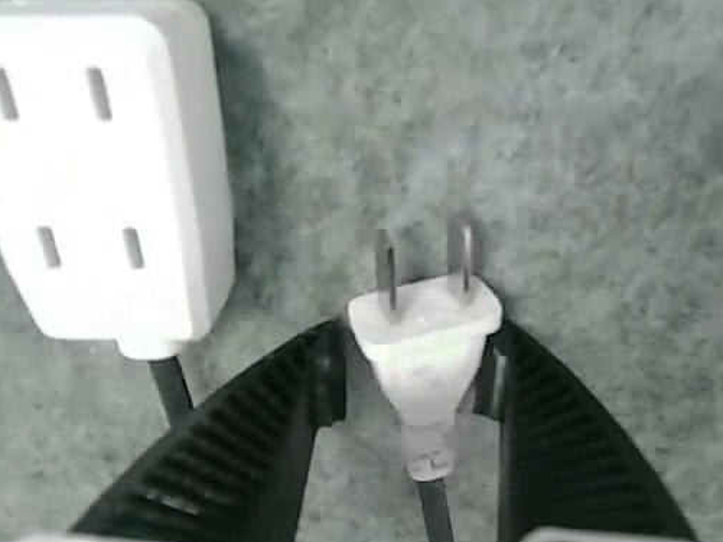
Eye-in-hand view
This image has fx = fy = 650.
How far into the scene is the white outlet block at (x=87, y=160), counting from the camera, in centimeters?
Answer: approximately 9.2 centimeters
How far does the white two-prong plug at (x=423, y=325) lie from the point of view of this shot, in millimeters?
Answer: approximately 110 millimeters
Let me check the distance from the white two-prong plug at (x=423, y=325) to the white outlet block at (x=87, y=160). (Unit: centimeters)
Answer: approximately 5.7 centimeters
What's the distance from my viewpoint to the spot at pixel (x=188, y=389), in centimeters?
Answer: approximately 13.5 centimeters
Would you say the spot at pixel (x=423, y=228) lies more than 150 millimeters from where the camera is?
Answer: no
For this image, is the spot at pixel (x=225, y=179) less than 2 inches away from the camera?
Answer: no
